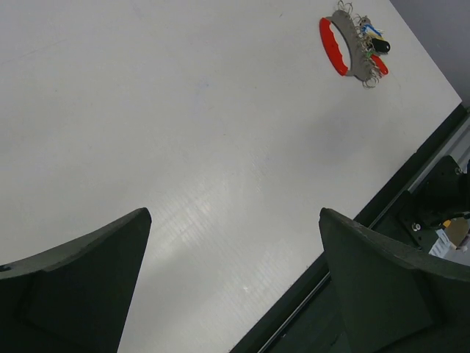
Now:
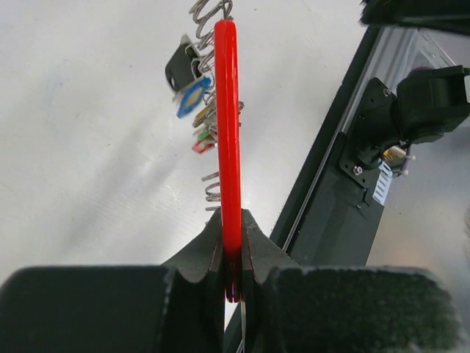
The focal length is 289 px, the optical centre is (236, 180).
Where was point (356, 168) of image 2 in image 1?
[415, 225]
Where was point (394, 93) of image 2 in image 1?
[465, 173]
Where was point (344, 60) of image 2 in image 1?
[423, 134]
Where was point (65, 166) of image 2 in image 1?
[192, 138]
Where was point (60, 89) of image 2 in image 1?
[206, 88]
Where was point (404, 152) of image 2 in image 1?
[466, 228]
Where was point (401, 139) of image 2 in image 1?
[465, 209]
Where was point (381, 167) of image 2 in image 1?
[440, 233]
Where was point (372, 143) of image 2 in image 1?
[435, 209]
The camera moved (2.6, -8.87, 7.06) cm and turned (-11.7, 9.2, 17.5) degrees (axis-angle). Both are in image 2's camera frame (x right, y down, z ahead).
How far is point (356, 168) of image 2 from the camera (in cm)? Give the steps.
In image 1: (415, 225)
Lens distortion: small
Corrected for the turn = (415, 225) rotated by (11.7, -9.2, -17.5) degrees = (354, 120)
Disparity in y = 120 - 168 = -48 px
Pixels from centre = 120 - 180 = -60 px
Depth = (focal length * move down - pixels from centre * move ahead) / disparity = (289 * (-8.87) - (-60) * 7.06) / (-48) = (-2563.43 - (-423.6)) / (-48) = -2139.83 / (-48) = 44.6 cm
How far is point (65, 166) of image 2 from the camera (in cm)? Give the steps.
In image 1: (192, 138)
Lens distortion: small
Corrected for the turn = (192, 138) rotated by (11.7, -9.2, -17.5) degrees = (119, 97)
Disparity in y = 97 - 166 = -69 px
Pixels from centre = 97 - 180 = -83 px
Depth = (focal length * move down - pixels from centre * move ahead) / disparity = (289 * (-8.87) - (-83) * 7.06) / (-69) = (-2563.43 - (-585.98)) / (-69) = -1977.45 / (-69) = 28.7 cm
